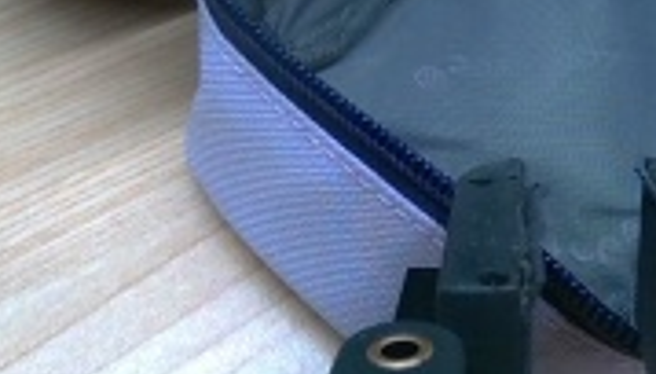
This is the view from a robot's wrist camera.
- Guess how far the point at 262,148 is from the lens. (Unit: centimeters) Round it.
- It's about 12 centimetres away.
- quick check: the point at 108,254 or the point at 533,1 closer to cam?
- The point at 108,254 is in front.
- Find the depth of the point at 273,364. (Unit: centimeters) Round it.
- Its depth is about 14 centimetres.
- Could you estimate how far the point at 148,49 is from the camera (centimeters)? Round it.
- Estimated at 19 centimetres.
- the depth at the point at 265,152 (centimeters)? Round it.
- I'd say 12 centimetres.
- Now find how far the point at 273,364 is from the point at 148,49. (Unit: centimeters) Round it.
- Estimated: 8 centimetres.
